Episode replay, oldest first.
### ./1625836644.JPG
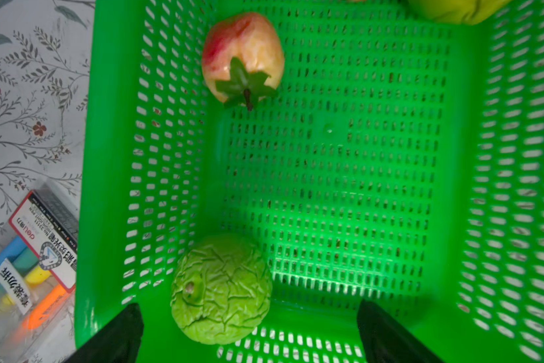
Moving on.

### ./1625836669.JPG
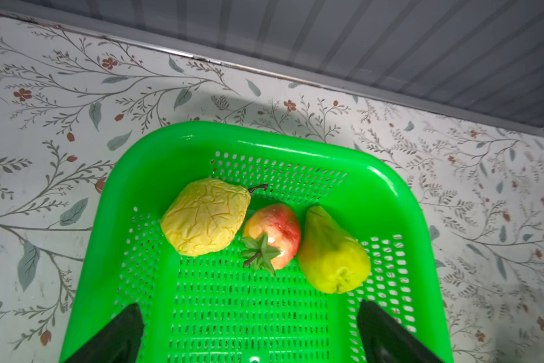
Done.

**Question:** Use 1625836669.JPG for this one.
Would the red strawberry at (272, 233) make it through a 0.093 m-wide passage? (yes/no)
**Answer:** yes

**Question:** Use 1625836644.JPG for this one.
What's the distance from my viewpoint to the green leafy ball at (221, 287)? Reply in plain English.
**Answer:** The green leafy ball at (221, 287) sits 0.14 m from the camera.

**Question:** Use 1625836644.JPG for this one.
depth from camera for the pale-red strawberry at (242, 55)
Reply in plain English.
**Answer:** The distance between the lens and the pale-red strawberry at (242, 55) is 0.15 m.

